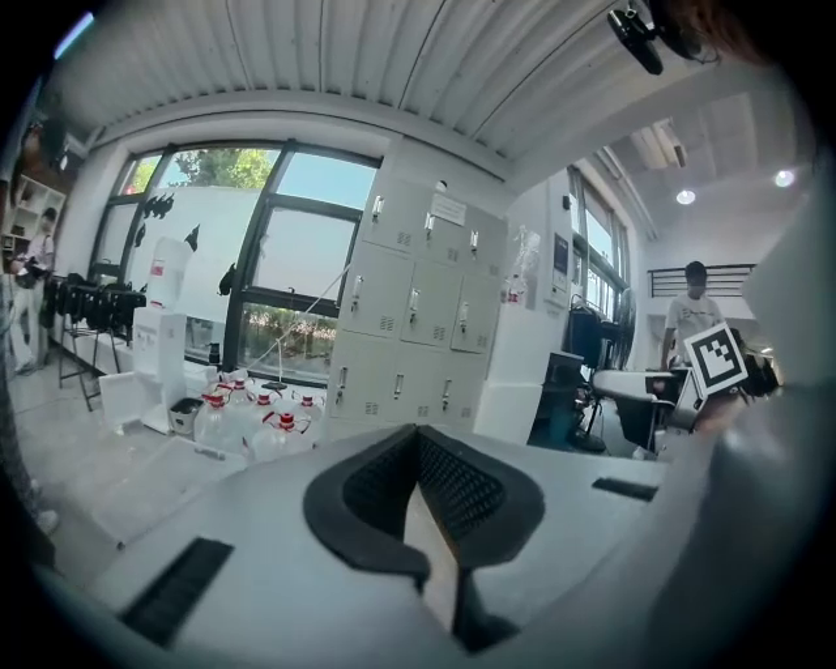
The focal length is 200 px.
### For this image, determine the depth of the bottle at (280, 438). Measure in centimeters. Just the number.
75.0

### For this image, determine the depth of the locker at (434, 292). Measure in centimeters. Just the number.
104.5

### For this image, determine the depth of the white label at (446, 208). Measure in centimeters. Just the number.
103.7

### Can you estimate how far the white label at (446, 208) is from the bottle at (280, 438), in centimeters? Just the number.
149.0

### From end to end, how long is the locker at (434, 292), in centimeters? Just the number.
43.5

